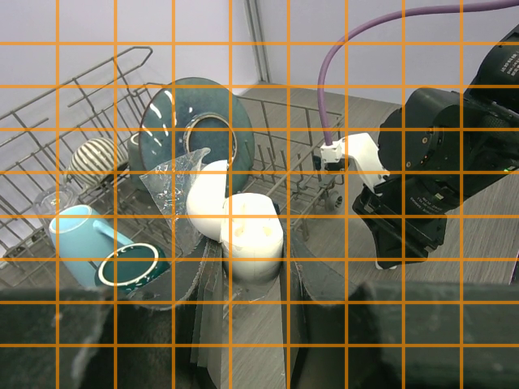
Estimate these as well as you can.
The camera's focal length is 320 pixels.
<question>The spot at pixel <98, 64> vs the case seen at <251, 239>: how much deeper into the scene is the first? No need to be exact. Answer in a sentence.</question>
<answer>The spot at pixel <98, 64> is 51 centimetres farther back.</answer>
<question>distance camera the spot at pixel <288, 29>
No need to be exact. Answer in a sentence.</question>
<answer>The depth is 85 centimetres.</answer>
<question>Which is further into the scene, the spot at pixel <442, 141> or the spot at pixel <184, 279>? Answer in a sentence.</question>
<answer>The spot at pixel <442, 141> is the more distant one.</answer>
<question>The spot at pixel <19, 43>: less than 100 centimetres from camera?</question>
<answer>Yep.</answer>
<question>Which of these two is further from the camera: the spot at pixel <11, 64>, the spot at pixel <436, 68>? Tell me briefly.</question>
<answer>The spot at pixel <436, 68>, I'd say.</answer>
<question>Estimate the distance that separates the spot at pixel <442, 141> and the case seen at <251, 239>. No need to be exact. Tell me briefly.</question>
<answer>Somewhere around 20 centimetres.</answer>
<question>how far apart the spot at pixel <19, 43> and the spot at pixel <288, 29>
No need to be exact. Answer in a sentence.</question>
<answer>I get 61 centimetres.</answer>
